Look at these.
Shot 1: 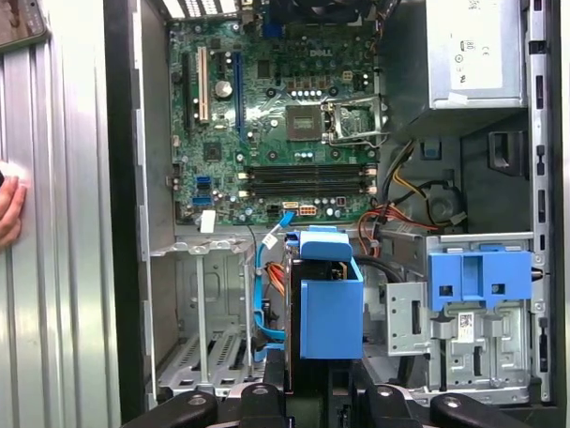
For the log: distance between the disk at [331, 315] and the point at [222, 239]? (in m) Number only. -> 0.344
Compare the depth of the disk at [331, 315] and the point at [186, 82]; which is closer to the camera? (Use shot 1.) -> disk at [331, 315]
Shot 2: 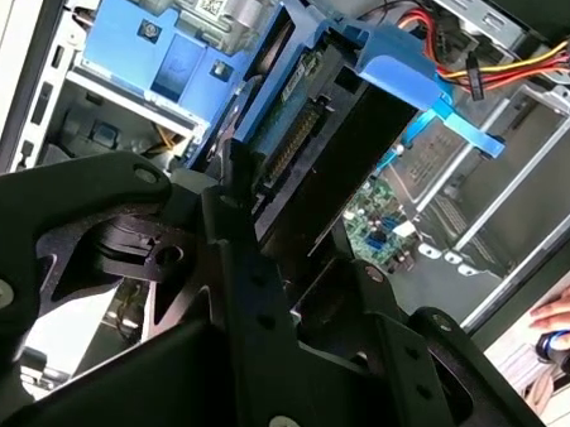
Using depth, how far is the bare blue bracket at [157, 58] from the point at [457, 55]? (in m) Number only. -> 0.242
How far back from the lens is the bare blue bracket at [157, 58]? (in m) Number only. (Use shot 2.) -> 0.264
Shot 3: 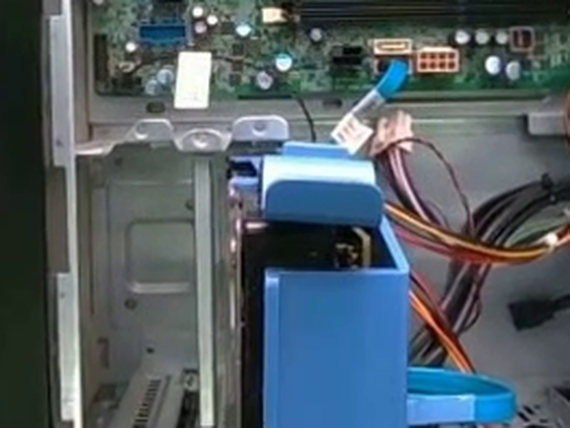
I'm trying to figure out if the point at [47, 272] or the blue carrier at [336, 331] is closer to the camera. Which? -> blue carrier at [336, 331]
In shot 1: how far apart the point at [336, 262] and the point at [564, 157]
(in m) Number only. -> 0.268
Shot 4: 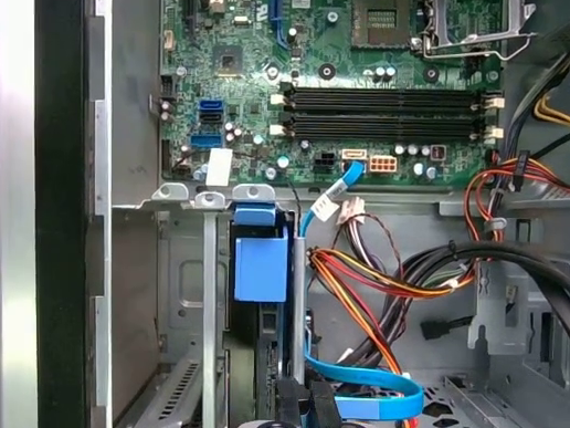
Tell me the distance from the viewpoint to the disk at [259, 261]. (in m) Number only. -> 0.179
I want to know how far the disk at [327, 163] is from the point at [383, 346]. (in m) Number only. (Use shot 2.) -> 0.052
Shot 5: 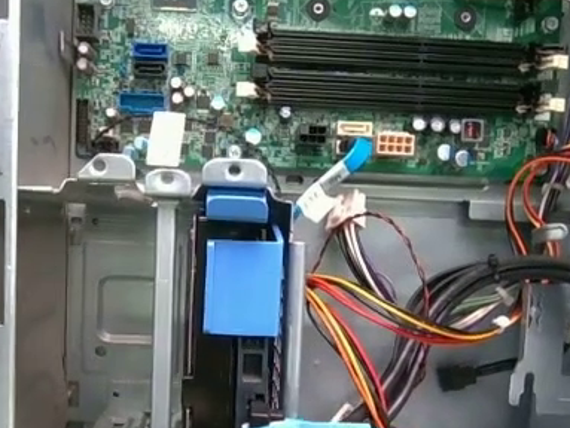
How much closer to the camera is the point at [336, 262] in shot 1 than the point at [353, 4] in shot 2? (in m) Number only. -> 0.289
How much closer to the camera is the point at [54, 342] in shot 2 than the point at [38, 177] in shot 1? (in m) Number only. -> 0.094
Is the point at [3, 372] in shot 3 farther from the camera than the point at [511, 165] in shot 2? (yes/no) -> No.
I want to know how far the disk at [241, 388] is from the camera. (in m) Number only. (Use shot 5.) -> 0.164
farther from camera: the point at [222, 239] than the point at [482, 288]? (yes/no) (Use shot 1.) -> Yes.
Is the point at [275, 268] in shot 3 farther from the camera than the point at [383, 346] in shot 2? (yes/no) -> Yes.
